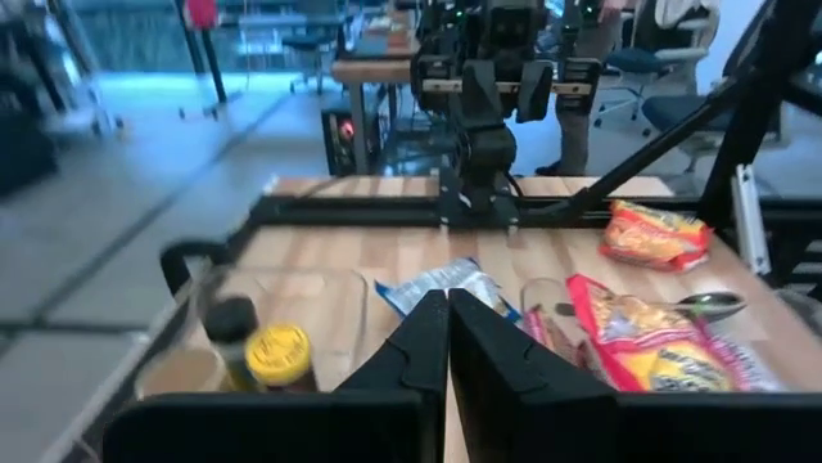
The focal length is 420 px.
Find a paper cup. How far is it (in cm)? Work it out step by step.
Pixel: (189, 368)
Opposite edges: (138, 376), (224, 366)
Size in pixels = √((224 - 138)² + (376 - 366)²) = 87 px
Physical size ≈ 6.2 cm
Distance from the camera = focal length · physical size / size in pixels = 420 · 6.2 / 87 = 29.9 cm
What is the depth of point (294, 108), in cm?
419.0
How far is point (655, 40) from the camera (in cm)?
317.7
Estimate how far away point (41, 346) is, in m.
1.64
